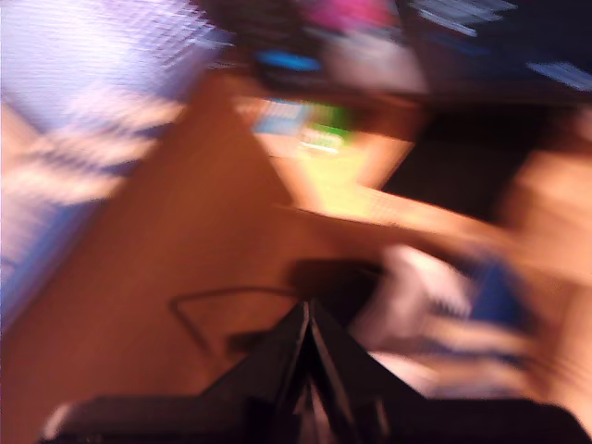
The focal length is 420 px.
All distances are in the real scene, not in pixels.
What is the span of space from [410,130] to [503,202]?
20.8 cm

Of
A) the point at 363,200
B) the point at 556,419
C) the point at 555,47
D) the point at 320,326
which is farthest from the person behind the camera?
the point at 363,200

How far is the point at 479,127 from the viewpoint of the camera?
0.513 meters

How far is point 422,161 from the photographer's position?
536 mm

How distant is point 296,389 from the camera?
0.329 feet

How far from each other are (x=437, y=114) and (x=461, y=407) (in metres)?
0.575

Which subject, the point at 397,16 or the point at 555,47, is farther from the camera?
the point at 397,16

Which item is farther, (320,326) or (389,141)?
(389,141)

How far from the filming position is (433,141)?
547 millimetres

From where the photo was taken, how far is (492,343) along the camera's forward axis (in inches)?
11.24

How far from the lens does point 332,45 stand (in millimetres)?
443

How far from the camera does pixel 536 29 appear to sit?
269 millimetres

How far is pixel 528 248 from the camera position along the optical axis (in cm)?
38.0

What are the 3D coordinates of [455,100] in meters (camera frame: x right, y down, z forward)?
(0.135, -0.107, 0.370)

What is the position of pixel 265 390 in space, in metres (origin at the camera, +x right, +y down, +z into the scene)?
(-0.007, 0.032, 0.080)

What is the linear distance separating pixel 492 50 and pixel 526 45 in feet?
0.088

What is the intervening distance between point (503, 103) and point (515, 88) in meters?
0.020
